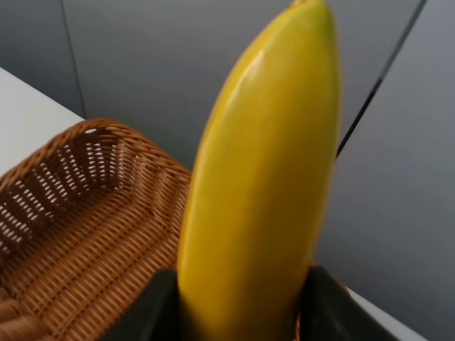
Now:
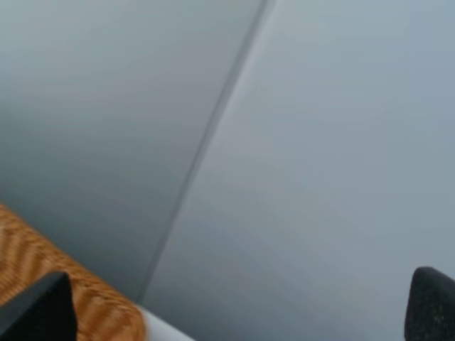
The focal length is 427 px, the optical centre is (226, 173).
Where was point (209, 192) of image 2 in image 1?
[419, 116]
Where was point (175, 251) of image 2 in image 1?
[350, 196]
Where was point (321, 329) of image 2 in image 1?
out of view
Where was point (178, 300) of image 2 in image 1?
[345, 254]
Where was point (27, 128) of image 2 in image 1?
[158, 35]
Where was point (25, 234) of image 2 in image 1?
[176, 174]
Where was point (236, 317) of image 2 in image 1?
[431, 284]
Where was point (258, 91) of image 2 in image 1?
out of view
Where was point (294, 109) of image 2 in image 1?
out of view
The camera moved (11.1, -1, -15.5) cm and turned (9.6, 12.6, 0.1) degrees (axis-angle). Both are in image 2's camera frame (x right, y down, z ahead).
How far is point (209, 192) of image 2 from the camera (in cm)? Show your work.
Same point in image 1: (419, 116)
Lens distortion: small
Corrected for the turn = (419, 116) rotated by (-9.6, -12.6, -0.1) degrees = (313, 189)
Parallax in x = 313 - 209 = 104 px
Pixels from centre = 313 - 226 = 87 px
Depth = (focal length * move right - pixels from centre * move ahead) / parallax = (427 * 11.1 - 87 * (-15.5)) / 104 = (4739.7 - (-1348.5)) / 104 = 6088.2 / 104 = 58.5 cm
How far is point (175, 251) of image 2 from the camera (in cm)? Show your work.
Same point in image 1: (350, 196)
Lens distortion: small
Corrected for the turn = (350, 196) rotated by (-9.6, -12.6, -0.1) degrees = (254, 267)
Parallax in x = 254 - 175 = 79 px
Pixels from centre = 254 - 226 = 28 px
Depth = (focal length * move right - pixels from centre * move ahead) / parallax = (427 * 11.1 - 28 * (-15.5)) / 79 = (4739.7 - (-434)) / 79 = 5173.7 / 79 = 65.5 cm
